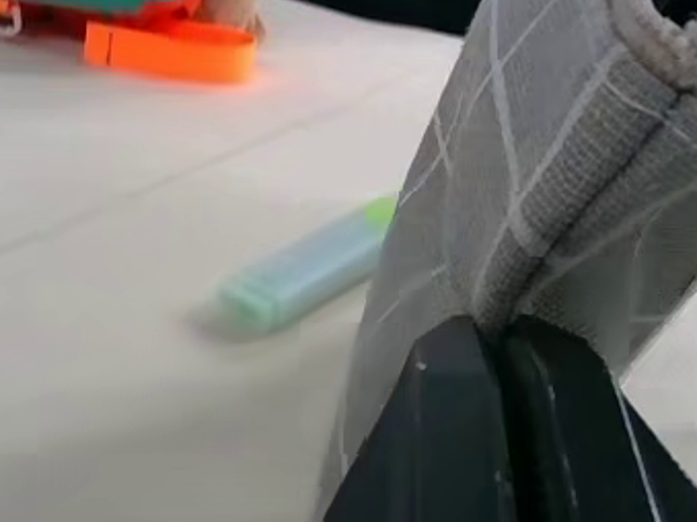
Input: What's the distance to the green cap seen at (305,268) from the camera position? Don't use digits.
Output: Thirty-two centimetres
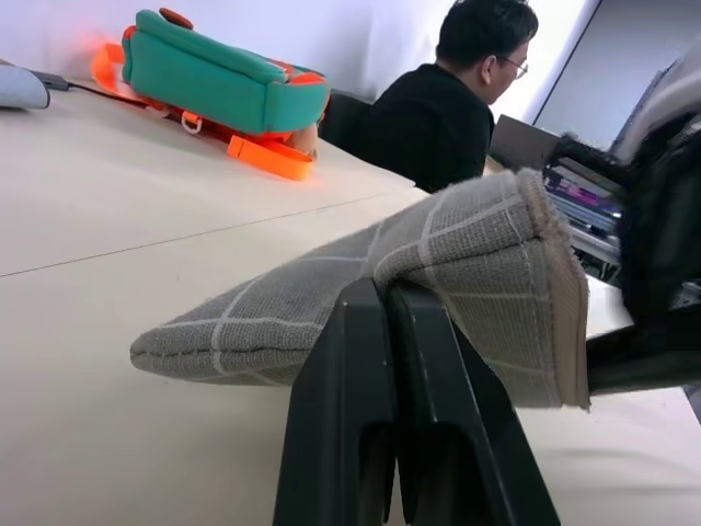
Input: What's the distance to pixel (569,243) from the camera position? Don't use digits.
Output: Eight centimetres
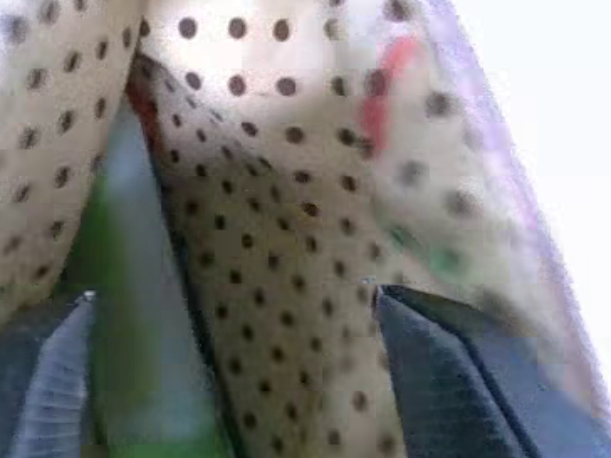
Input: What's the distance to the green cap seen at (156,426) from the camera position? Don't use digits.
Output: Thirteen centimetres
